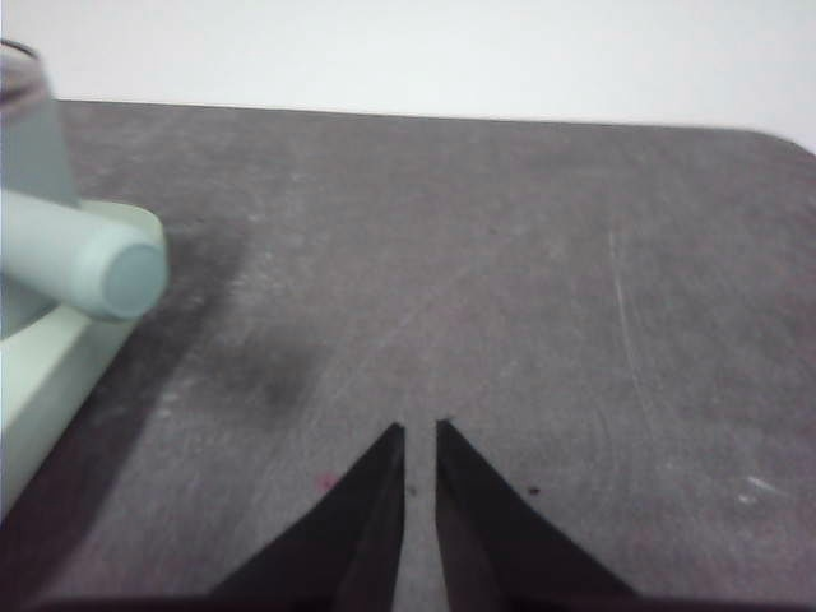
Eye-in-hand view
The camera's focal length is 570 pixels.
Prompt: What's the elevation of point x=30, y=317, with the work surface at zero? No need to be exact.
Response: 58 mm.

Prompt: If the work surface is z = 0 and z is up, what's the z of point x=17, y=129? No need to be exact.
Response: 130 mm.

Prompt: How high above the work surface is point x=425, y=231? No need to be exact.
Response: 0 mm.

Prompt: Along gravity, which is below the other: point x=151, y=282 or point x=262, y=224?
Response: Point x=262, y=224.

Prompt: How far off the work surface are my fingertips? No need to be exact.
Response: 114 mm.

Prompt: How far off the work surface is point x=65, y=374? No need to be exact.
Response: 46 mm.

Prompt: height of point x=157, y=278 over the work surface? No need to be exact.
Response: 103 mm.

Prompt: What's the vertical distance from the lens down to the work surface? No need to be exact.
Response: 209 mm.

